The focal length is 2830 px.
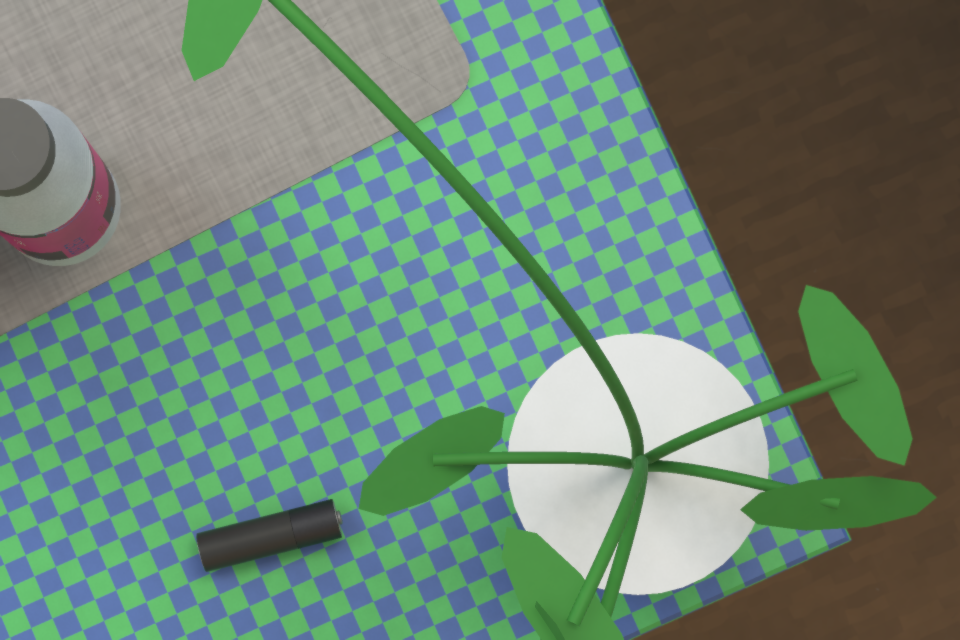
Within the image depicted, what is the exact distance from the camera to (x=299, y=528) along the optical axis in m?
0.997

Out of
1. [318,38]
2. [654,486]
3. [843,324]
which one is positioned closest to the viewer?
[318,38]

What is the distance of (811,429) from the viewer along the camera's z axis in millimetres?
1755

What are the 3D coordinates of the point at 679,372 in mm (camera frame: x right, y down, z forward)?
(66, 17, 939)

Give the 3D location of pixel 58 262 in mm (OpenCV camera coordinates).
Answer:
(-151, -21, 1013)

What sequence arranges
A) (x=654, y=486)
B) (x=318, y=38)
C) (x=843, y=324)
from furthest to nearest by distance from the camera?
1. (x=654, y=486)
2. (x=843, y=324)
3. (x=318, y=38)

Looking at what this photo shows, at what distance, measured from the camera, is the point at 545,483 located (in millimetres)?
935

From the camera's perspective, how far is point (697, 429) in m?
0.889

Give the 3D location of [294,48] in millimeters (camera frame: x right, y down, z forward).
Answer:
(-68, -99, 1031)

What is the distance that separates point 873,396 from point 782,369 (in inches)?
35.23

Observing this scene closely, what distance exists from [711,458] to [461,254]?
0.139 m

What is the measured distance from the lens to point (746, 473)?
0.935m

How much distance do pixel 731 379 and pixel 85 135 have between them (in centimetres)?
25.8

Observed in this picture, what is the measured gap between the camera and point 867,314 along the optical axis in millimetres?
1764

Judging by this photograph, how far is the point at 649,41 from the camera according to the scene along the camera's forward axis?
178.6 cm

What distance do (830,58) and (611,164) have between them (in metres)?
0.785

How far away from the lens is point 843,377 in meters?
0.867

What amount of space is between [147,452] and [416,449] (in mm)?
164

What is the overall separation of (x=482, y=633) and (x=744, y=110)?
828 mm

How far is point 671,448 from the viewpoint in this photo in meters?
0.903

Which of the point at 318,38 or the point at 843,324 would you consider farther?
the point at 843,324

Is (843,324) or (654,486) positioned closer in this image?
(843,324)
